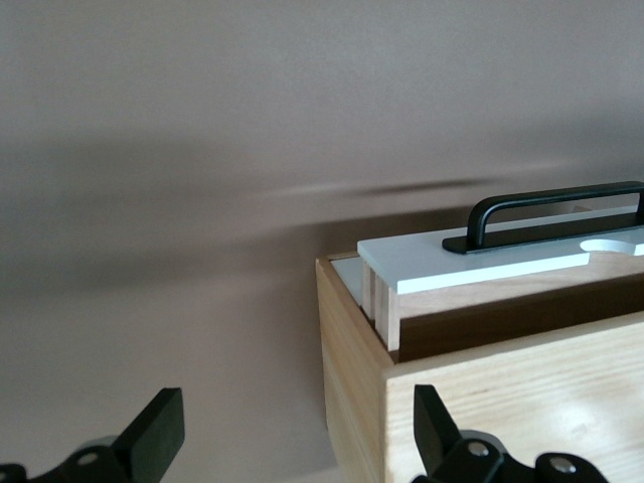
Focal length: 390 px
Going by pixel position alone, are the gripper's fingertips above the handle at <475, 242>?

no

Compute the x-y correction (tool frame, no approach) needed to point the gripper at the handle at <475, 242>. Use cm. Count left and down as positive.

[-11.8, -5.5]

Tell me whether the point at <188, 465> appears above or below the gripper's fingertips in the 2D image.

below

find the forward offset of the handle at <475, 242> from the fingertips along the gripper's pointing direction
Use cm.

12.0

